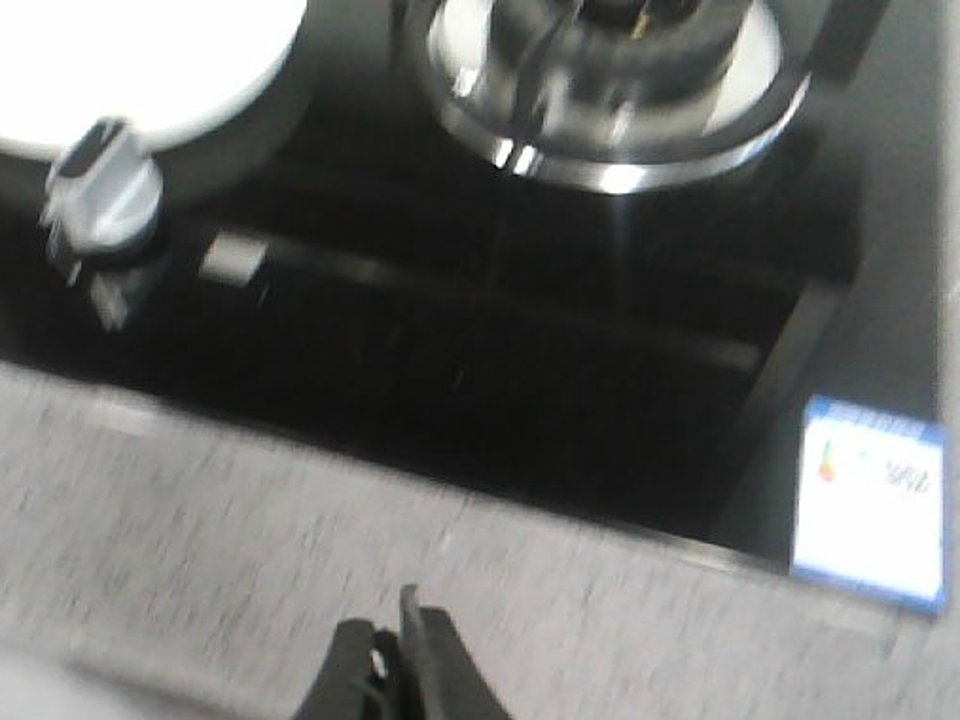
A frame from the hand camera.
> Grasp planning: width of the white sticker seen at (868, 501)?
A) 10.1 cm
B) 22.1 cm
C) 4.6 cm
C
